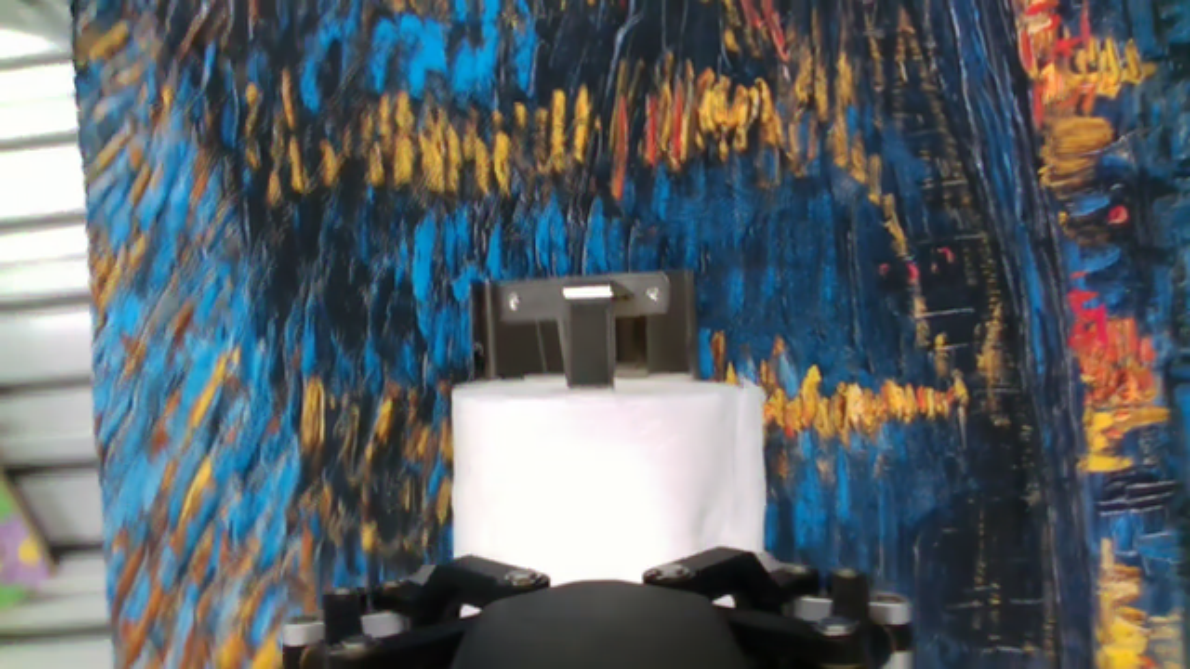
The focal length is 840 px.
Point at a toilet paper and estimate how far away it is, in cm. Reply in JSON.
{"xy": [608, 474], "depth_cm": 27.4}
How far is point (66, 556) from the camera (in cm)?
40.0
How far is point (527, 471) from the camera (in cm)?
27.7
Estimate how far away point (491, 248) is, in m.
0.39
